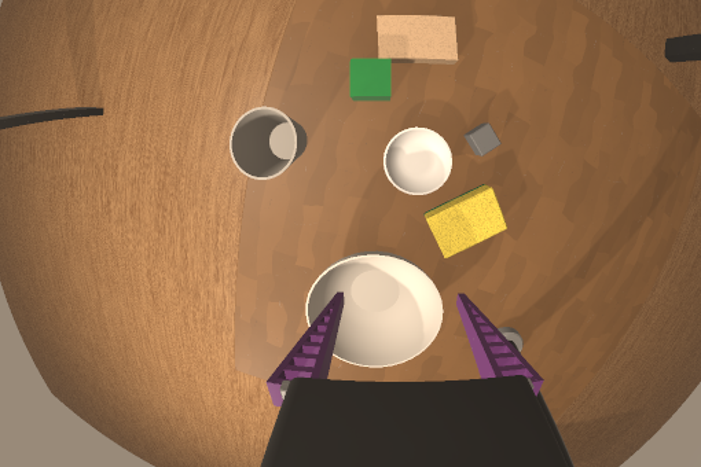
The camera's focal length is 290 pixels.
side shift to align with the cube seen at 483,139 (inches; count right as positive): +4.7
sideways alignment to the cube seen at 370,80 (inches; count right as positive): -1.2
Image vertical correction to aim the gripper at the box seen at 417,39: up
